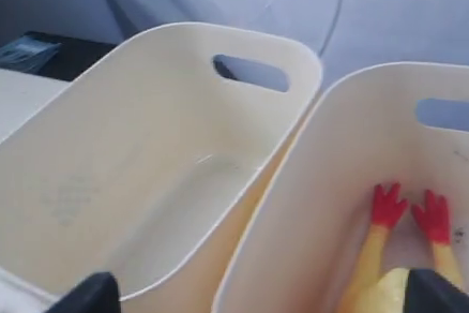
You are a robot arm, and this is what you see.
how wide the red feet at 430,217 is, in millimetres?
25 mm

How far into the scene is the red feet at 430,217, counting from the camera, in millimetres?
395 mm

